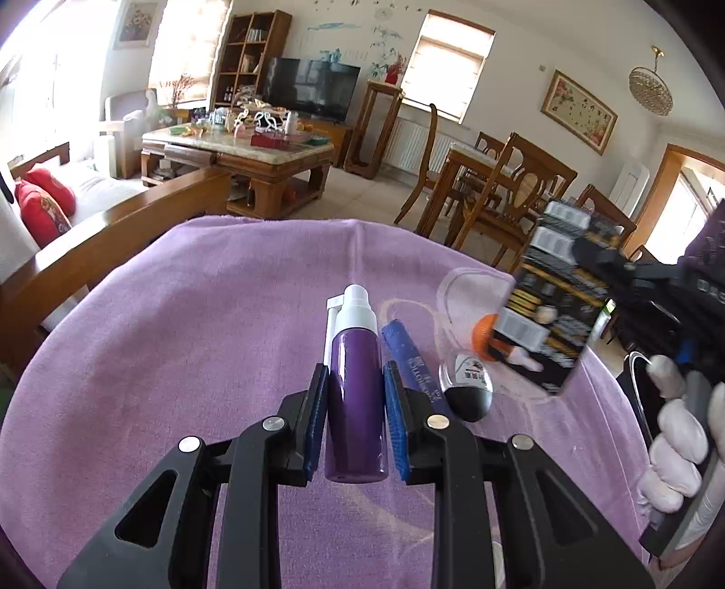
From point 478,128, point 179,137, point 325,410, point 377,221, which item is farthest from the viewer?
point 478,128

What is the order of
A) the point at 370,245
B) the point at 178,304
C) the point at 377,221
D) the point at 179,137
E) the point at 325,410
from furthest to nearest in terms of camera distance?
the point at 377,221 > the point at 179,137 > the point at 370,245 > the point at 178,304 > the point at 325,410

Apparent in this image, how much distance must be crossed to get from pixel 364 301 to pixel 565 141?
12.737ft

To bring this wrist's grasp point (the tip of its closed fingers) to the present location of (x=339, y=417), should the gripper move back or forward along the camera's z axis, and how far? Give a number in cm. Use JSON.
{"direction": "back", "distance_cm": 3.0}

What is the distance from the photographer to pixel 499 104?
2379 mm

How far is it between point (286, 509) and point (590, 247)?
241mm

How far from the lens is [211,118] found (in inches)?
66.52

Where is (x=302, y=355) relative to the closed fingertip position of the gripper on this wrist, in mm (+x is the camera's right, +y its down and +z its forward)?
(-35, -1, 47)

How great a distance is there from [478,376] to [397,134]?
3.47 metres

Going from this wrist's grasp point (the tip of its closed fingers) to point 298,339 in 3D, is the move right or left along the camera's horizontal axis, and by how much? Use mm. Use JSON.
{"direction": "left", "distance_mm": 38}

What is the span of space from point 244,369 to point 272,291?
0.07 metres

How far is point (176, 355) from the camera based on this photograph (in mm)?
146

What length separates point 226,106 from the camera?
293.6cm

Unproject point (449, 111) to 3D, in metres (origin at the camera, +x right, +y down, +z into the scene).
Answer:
(1.136, -2.334, 2.698)

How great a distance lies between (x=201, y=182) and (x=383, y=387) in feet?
2.82

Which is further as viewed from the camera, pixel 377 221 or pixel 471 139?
pixel 471 139

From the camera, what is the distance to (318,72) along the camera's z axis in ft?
8.30

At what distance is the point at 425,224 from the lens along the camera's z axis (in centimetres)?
196.3

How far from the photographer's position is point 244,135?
1.55m

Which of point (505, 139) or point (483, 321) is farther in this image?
point (505, 139)

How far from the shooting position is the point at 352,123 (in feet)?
9.36

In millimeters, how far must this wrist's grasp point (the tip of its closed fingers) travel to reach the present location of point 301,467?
67

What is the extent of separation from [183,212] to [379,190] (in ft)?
7.73

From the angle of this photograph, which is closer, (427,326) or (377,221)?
(427,326)

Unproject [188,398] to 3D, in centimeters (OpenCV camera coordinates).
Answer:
(-9.4, 5.3, 13.1)

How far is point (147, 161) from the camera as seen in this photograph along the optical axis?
1.59m

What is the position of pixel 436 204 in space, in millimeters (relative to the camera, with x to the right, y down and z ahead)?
(565, -696, 1827)
